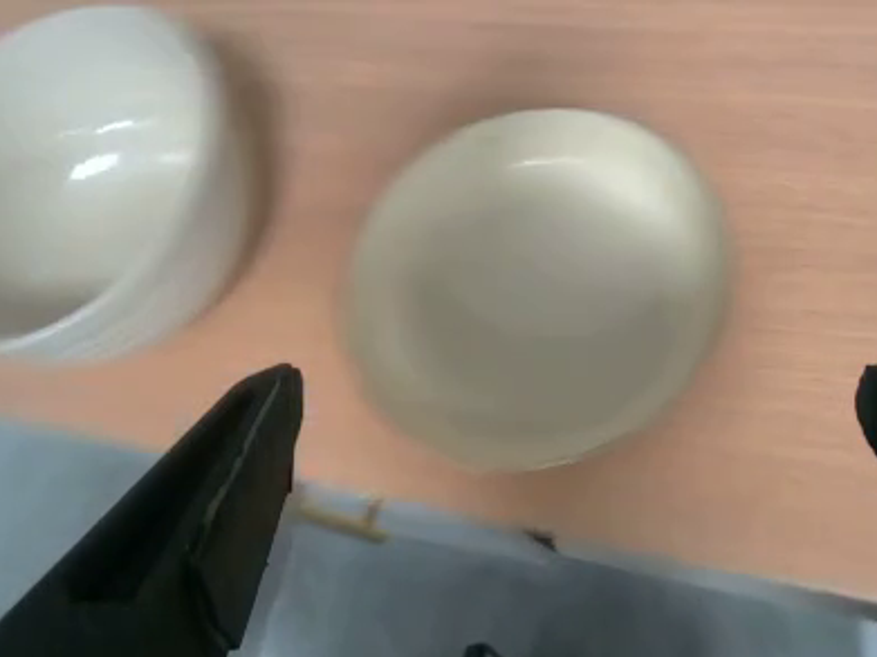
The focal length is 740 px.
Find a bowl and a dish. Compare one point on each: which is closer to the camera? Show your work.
Bowl: pixel (52, 182), depth ≈ 33.4 cm
Dish: pixel (534, 283), depth ≈ 29.8 cm
Depths: 29.8 < 33.4
Closer to the camera: dish
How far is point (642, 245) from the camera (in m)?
0.296
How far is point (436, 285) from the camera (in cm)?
30.7
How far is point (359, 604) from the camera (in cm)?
106.3
